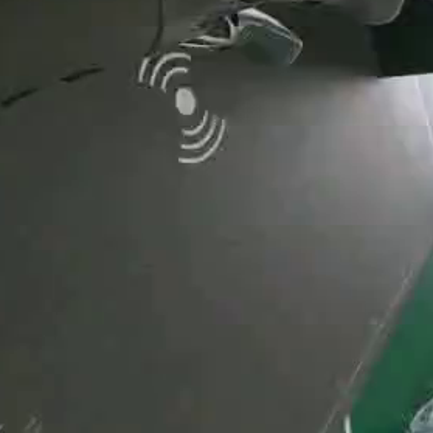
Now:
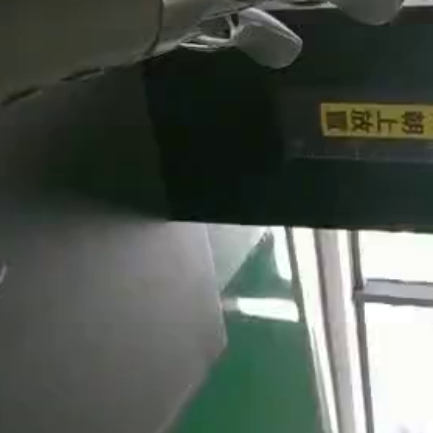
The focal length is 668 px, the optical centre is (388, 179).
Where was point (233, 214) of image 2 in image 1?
out of view
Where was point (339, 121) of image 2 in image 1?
out of view
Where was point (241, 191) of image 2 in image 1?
out of view
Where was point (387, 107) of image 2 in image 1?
out of view
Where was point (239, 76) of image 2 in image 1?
out of view
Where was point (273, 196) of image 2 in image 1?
out of view
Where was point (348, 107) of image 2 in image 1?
out of view
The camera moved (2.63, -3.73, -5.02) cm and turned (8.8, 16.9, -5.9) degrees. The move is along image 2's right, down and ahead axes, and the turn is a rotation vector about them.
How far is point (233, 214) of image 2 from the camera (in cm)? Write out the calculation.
Match in image 1: out of view, so can't triangulate
Estimated depth ~ 46.5 cm
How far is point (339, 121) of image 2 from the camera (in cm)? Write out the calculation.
Match in image 1: out of view, so can't triangulate
Estimated depth ~ 41.9 cm
